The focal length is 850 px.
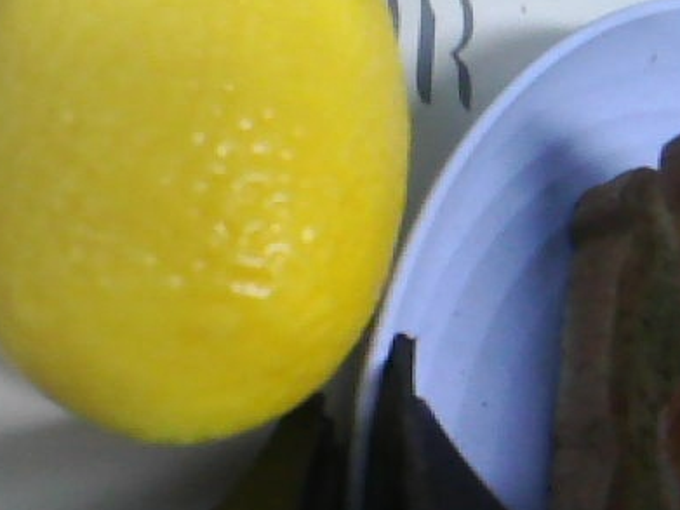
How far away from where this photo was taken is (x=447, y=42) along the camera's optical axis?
193mm

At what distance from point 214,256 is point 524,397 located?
9.6 cm

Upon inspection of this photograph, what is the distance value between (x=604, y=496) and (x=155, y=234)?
10.1 centimetres

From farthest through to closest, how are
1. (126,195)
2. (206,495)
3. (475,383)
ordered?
(475,383), (206,495), (126,195)

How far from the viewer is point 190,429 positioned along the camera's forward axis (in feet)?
0.32

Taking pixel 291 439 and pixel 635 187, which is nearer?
pixel 291 439

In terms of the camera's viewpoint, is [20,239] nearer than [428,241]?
Yes

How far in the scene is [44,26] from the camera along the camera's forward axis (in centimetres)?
9.1

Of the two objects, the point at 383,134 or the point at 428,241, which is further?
the point at 428,241

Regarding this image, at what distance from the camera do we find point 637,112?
0.19 m

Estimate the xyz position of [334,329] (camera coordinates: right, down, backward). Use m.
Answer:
(-0.001, 0.009, -0.100)

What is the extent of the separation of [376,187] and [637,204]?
7.9 cm

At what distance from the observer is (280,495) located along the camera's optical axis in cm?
9.1

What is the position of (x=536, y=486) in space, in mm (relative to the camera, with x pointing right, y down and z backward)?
(38, 45, -163)

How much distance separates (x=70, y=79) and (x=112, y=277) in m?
0.02

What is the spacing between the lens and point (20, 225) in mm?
92

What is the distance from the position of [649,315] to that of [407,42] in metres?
0.08

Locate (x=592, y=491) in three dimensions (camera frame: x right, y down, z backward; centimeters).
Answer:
(4.6, 4.3, -15.4)

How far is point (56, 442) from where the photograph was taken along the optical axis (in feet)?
0.41

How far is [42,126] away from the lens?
9.1cm

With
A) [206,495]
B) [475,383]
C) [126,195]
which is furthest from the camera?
[475,383]

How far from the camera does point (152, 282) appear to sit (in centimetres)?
9.0

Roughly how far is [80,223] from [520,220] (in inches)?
4.17
